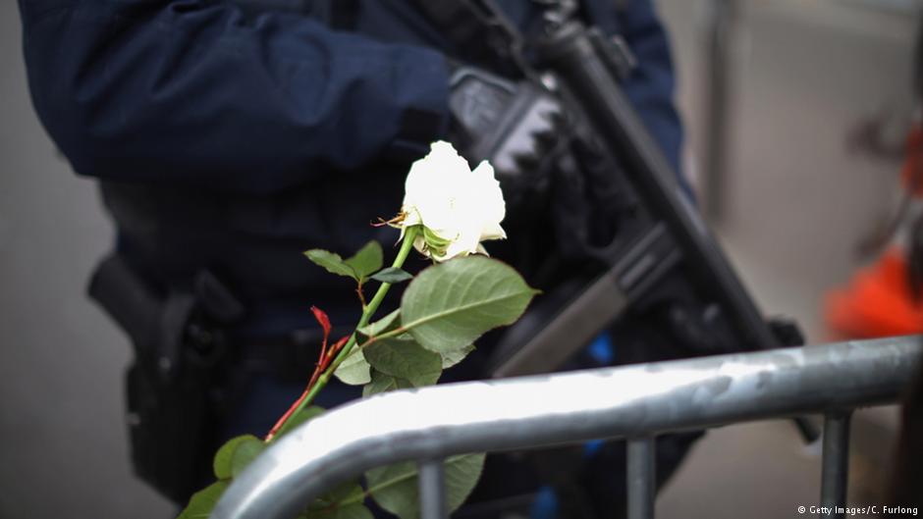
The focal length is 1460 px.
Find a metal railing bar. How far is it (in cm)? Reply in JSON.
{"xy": [836, 462], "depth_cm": 94.1}
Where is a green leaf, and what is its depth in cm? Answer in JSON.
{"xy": [462, 301], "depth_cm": 87.2}
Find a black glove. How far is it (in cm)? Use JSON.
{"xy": [508, 131], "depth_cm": 128.1}
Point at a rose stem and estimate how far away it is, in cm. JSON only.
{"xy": [351, 341], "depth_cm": 89.0}
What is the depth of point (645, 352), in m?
1.551
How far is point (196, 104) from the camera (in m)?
1.188
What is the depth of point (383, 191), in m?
1.305
